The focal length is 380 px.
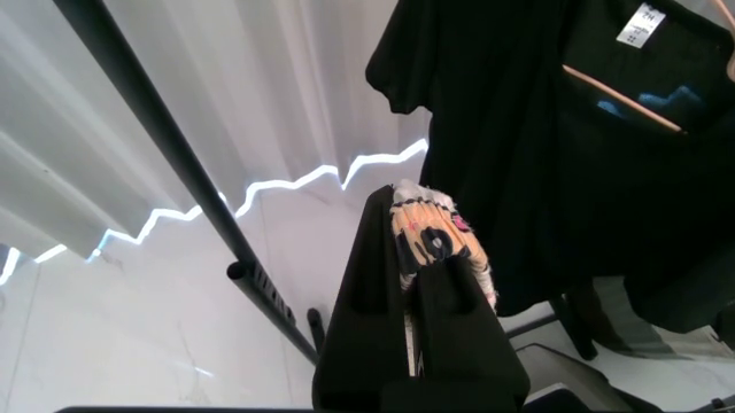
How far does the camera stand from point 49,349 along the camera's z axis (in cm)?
113.2

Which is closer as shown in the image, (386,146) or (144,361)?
(144,361)

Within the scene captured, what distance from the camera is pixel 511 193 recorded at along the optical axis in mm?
513

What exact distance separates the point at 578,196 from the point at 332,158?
978 mm

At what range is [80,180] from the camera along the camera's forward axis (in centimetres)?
108.1

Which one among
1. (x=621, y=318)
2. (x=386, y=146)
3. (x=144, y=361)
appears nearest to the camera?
(x=621, y=318)

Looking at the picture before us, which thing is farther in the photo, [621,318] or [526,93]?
[621,318]

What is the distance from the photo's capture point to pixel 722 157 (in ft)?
1.076

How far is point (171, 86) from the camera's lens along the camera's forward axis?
0.936 m

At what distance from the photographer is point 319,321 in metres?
1.135

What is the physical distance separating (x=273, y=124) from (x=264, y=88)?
5.31 inches

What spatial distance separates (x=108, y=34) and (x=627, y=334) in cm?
112.0

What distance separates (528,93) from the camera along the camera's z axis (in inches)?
16.02

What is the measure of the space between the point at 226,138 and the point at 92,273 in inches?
26.55

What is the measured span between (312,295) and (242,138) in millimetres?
548

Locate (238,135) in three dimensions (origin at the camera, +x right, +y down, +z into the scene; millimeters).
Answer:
(-391, -224, 1155)

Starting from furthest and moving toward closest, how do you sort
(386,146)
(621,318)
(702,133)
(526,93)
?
(386,146), (621,318), (526,93), (702,133)

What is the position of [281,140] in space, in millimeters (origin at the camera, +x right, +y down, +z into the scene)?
(-269, -220, 1216)

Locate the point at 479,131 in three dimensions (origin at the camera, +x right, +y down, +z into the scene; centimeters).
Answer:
(14.9, -10.0, 48.6)

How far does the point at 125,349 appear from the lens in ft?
3.700

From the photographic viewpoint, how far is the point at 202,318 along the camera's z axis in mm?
1173

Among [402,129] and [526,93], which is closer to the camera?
[526,93]

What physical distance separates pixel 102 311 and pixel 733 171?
4.915 feet
